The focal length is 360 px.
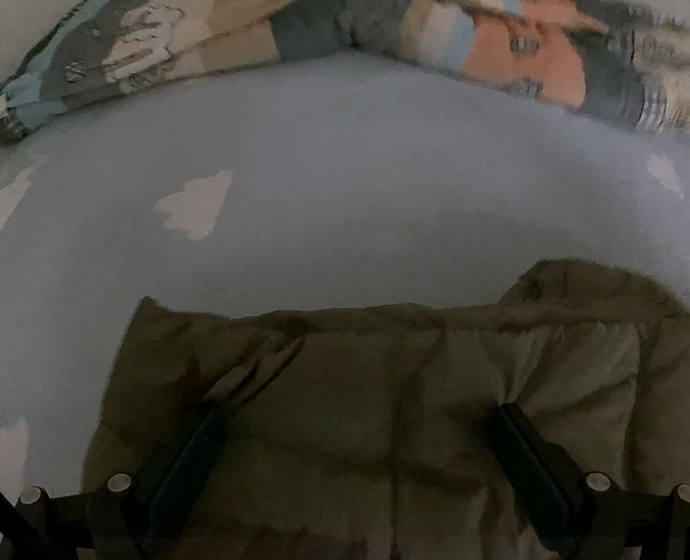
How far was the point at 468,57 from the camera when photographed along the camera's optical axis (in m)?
0.392

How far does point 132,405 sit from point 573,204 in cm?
38.4

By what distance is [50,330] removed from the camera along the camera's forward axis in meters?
0.240

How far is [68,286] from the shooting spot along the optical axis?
0.865 ft

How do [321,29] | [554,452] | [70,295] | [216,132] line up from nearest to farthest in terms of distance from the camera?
[554,452] → [70,295] → [216,132] → [321,29]

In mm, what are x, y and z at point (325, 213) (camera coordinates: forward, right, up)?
(293, -16, 55)

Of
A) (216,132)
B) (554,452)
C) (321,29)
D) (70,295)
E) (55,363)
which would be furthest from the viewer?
(321,29)

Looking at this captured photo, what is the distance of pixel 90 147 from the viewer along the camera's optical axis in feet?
1.271

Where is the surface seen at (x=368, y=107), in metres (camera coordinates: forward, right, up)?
(0.378, 0.025, 0.199)

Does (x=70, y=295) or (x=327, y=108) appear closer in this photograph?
(x=70, y=295)

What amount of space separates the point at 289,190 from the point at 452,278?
0.158 metres

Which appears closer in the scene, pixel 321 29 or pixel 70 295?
pixel 70 295

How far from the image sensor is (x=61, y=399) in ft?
0.681

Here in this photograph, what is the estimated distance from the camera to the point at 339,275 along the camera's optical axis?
260mm

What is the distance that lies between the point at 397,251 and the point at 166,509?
9.30 inches

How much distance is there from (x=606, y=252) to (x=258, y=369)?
32.1cm

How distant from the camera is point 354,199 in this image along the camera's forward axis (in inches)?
11.87

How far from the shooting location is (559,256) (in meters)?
0.270

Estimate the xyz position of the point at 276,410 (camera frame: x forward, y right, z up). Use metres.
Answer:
(0.115, -0.024, -0.044)

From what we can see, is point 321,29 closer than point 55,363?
No

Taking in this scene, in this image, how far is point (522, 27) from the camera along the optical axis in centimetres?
38.0

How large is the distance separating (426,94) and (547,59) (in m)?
0.193

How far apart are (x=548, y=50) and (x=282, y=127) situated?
0.386 meters
